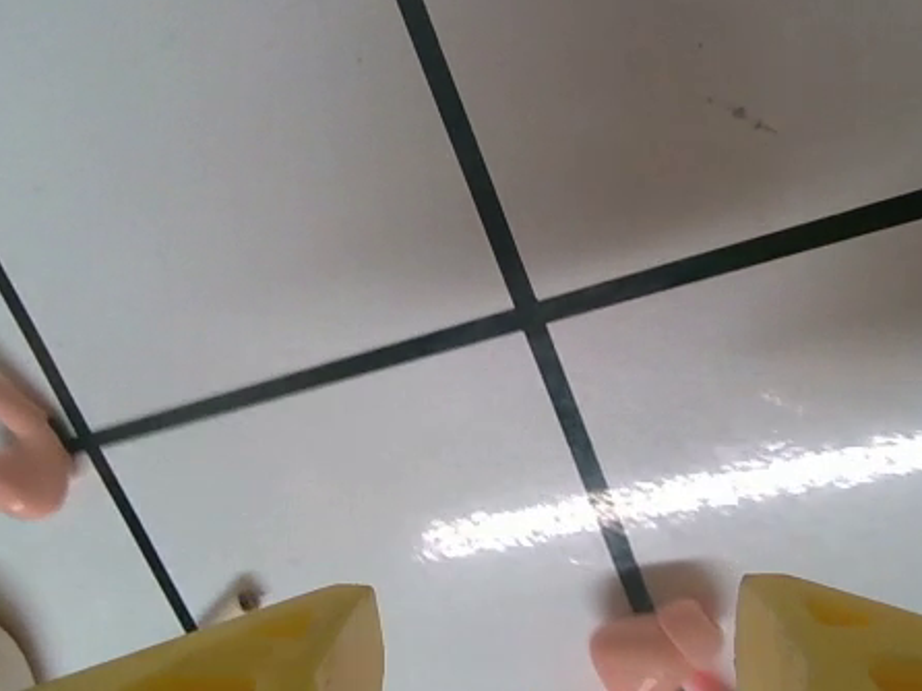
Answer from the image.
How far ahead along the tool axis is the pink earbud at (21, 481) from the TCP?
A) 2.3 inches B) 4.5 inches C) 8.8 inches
A
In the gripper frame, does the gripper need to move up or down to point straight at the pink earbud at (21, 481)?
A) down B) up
A
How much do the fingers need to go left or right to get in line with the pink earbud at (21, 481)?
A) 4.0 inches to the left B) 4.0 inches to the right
A
